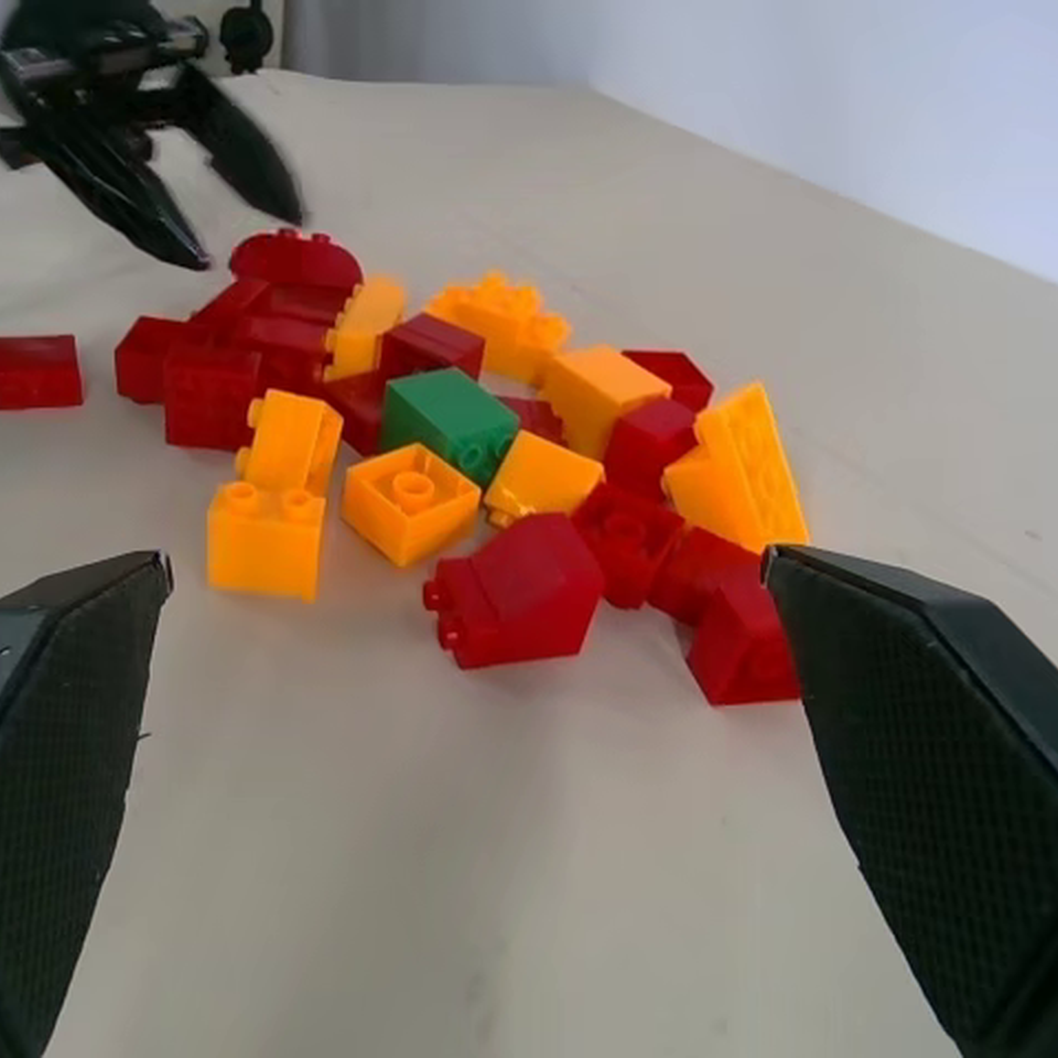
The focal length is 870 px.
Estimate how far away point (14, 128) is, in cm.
29.3
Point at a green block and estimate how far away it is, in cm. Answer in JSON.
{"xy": [446, 413], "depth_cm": 28.9}
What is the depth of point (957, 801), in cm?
6.8
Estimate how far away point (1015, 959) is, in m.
0.063
